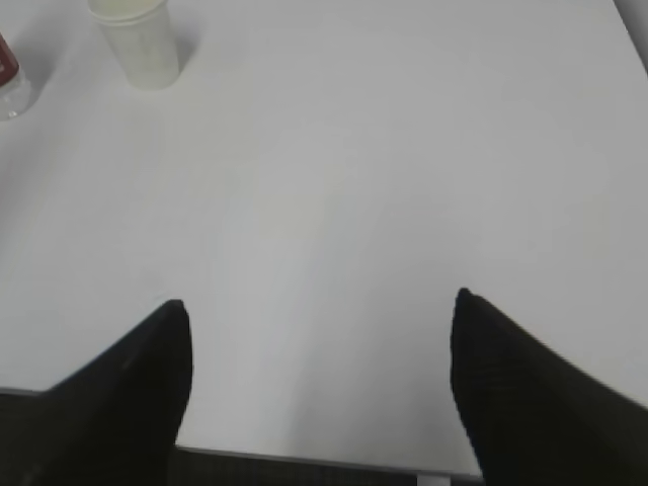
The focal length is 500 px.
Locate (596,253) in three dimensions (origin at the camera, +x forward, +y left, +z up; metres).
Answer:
(0.397, -0.214, -0.023)

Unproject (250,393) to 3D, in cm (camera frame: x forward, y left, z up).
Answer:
(33.4, 5.1, -11.3)

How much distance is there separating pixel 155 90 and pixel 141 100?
0.063 ft

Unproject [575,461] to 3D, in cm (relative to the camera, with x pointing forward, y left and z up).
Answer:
(6.9, -3.4, -3.3)

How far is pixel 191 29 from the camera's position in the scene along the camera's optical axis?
1.890 ft

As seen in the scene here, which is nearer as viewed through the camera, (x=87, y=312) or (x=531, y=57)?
(x=87, y=312)

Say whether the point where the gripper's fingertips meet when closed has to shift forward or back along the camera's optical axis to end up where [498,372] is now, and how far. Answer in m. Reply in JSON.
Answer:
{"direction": "back", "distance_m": 0.026}

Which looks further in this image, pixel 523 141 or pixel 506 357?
pixel 523 141

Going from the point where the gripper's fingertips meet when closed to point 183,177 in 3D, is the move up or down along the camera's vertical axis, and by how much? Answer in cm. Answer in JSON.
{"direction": "up", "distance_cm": 6.7}

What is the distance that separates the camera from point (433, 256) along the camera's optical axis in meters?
0.396

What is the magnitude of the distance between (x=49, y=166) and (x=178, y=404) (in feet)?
1.365

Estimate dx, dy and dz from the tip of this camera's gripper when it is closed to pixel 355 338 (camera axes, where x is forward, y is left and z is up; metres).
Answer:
(0.235, -0.022, -0.056)

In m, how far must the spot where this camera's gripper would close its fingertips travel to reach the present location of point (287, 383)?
0.232

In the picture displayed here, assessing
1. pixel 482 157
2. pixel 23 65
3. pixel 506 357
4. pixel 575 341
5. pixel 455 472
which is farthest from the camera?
pixel 23 65

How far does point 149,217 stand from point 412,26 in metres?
0.371

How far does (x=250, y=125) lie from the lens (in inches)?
19.10

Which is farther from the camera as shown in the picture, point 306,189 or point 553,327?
point 306,189

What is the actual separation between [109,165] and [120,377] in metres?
0.411

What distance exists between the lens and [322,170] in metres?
0.450

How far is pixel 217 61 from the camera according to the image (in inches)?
21.40

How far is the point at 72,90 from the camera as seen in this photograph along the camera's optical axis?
0.513m

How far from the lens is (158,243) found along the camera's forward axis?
0.403m

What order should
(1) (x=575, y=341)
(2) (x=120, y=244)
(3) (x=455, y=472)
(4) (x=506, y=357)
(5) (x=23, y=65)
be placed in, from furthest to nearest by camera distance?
1. (5) (x=23, y=65)
2. (2) (x=120, y=244)
3. (1) (x=575, y=341)
4. (3) (x=455, y=472)
5. (4) (x=506, y=357)

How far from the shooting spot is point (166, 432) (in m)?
0.102

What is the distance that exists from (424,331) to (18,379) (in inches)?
11.08

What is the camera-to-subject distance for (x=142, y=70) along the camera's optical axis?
1.581 ft

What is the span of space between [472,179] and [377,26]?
245 mm
